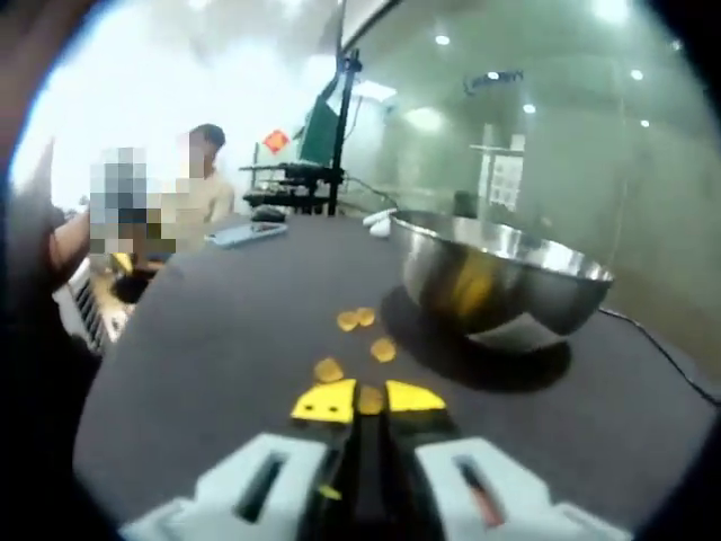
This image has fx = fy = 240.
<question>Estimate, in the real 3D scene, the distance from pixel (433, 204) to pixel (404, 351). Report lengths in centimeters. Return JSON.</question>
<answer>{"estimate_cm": 75.0}</answer>
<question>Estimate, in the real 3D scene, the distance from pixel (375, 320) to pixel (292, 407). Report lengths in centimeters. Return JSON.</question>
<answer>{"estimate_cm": 10.9}</answer>
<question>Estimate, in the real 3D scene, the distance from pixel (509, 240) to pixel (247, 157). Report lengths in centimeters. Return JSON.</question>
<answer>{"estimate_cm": 368.9}</answer>
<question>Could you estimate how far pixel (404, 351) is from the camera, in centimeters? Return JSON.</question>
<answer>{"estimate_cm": 16.5}</answer>
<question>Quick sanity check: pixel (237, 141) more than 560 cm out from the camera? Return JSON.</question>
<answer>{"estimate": false}</answer>
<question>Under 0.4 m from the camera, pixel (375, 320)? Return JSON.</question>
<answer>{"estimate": true}</answer>
